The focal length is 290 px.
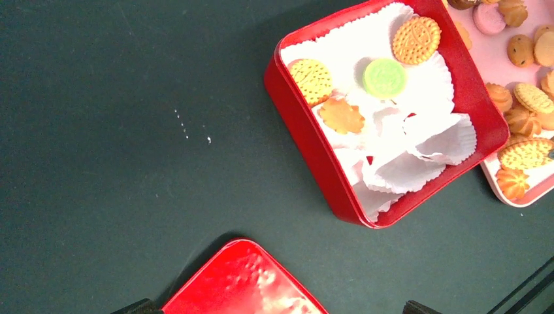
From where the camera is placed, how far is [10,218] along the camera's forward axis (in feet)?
0.75

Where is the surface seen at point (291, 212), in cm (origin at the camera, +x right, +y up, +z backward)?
(1.2, -5.2, -27.9)

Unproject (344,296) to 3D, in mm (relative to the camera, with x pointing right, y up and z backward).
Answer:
(65, -137, -282)

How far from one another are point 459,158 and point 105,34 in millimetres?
364

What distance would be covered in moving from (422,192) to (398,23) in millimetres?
184

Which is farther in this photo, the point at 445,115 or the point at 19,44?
the point at 445,115

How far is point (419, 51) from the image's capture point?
297 millimetres

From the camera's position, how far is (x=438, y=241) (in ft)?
1.02

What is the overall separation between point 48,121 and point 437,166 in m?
0.36

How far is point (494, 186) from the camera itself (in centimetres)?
31.8

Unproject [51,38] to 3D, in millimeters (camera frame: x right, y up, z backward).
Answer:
(-201, 107, -249)

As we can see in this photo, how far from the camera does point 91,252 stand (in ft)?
0.78

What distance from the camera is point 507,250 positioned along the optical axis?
13.03 inches

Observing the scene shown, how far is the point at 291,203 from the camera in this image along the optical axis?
0.28 meters

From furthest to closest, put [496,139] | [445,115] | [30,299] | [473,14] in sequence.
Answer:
[473,14]
[445,115]
[496,139]
[30,299]

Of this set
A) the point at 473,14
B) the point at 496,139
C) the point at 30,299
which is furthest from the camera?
the point at 473,14

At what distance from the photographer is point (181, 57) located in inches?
10.69

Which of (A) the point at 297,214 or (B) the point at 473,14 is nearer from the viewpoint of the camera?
(A) the point at 297,214

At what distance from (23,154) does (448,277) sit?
42.9 centimetres

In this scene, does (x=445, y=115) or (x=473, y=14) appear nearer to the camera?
(x=445, y=115)

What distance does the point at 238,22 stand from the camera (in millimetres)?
288

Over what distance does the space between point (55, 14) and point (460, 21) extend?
0.44 meters

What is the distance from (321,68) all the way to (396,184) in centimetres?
13.7
